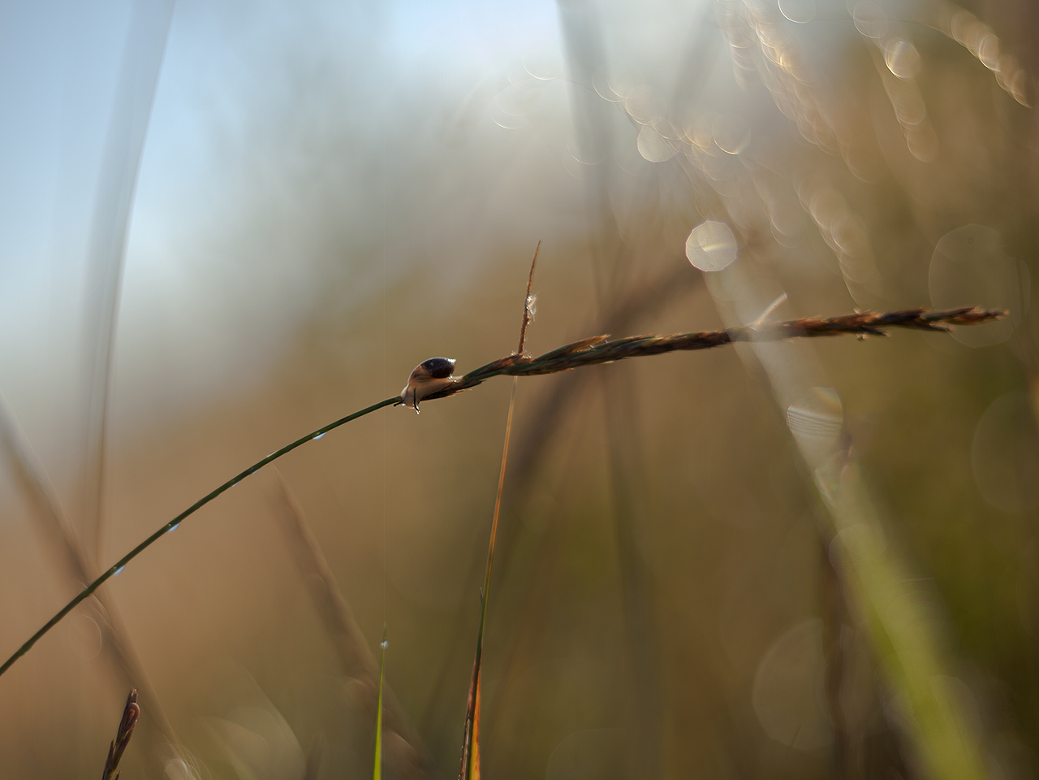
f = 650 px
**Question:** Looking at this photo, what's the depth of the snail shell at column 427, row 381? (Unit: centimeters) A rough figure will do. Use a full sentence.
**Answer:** In camera coordinates, the snail shell at column 427, row 381 has a depth of 8 cm.

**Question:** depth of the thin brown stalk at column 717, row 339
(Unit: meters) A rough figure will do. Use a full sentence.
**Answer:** The thin brown stalk at column 717, row 339 appears at a camera distance of 0.07 m.

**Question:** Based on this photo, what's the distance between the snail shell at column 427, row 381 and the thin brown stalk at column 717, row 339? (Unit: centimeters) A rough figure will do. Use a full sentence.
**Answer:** A straight line from the snail shell at column 427, row 381 to the thin brown stalk at column 717, row 339 would be 3 cm long.

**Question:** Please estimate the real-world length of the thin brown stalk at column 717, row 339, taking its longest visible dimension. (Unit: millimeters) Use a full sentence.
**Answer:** The true length of the thin brown stalk at column 717, row 339, not its pixel size, is 61 mm.

